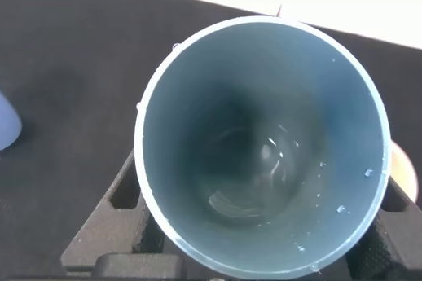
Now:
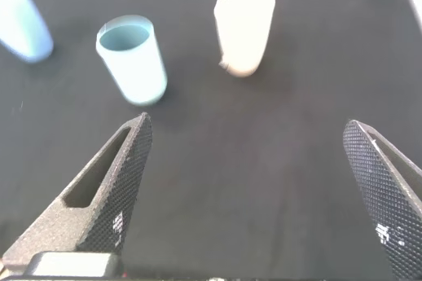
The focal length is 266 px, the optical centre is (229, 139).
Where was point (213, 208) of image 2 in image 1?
out of view
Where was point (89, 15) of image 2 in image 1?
[79, 60]
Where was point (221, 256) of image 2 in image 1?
out of view
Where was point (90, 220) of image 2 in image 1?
on the gripper
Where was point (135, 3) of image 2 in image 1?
[153, 48]
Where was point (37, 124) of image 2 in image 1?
out of view
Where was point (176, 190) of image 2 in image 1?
out of view
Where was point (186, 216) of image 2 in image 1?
out of view
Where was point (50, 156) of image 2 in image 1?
out of view
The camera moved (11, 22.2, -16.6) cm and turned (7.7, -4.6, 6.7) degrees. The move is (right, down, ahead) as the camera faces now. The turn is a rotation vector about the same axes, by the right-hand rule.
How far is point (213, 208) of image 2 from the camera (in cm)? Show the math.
In image 1: out of view, so can't triangulate
Estimated depth: about 31.9 cm
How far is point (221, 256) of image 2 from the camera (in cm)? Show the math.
In image 1: out of view, so can't triangulate
Estimated depth: about 29.0 cm
